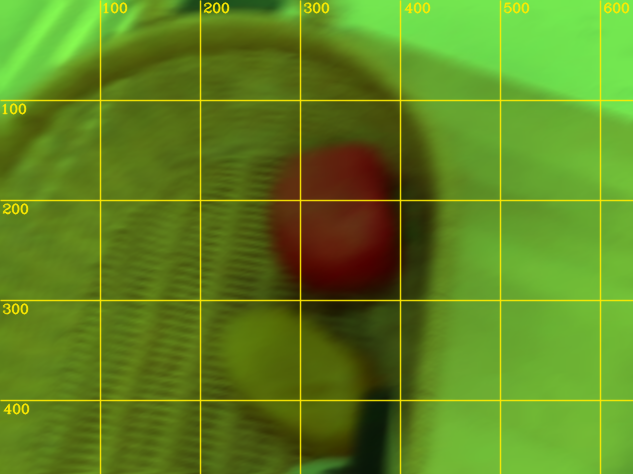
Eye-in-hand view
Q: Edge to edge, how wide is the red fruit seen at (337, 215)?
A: About 61 millimeters.
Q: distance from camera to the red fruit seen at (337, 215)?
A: The depth is 428 millimeters.
